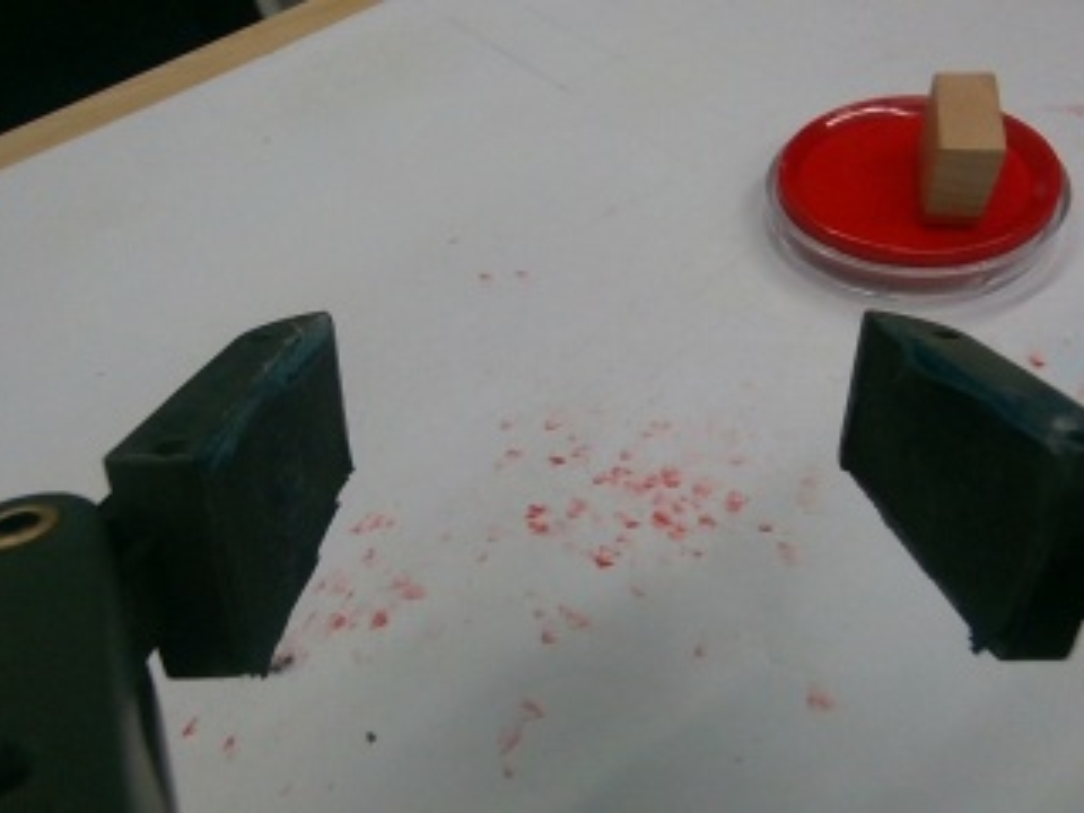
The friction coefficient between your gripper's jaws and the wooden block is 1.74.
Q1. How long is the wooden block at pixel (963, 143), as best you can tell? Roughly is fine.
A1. Approx. 4 centimetres.

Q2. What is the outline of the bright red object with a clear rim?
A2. Round

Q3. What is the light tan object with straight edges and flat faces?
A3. A wooden block

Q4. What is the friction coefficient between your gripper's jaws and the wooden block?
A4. The friction coefficient between my gripper's jaws and the wooden block is 1.74.

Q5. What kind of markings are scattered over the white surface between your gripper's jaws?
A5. Red smudges and specks

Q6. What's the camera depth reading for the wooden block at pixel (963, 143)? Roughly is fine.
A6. Approx. 18 centimetres.

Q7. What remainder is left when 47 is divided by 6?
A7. Dividing 47 by 6 leaves a remainder of 5.

